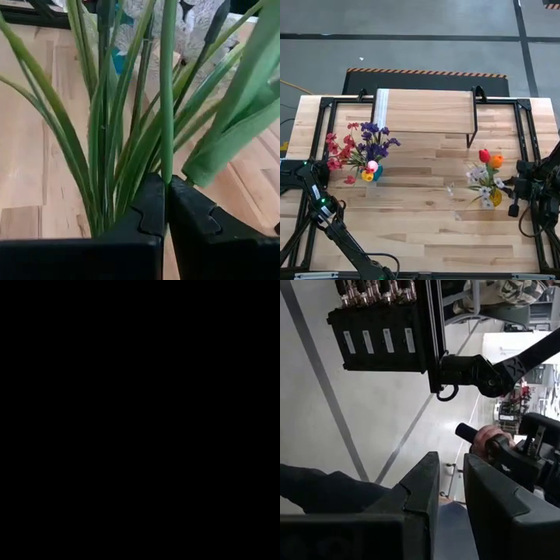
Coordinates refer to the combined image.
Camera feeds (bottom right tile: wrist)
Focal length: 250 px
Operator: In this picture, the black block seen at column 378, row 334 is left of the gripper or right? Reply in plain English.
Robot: The lateral correction needed for the black block seen at column 378, row 334 is to the left.
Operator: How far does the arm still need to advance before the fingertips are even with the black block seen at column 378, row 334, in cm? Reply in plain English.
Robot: Depth-wise, along the approach, the black block seen at column 378, row 334 lies in front of the fingers by 38.9 centimetres.
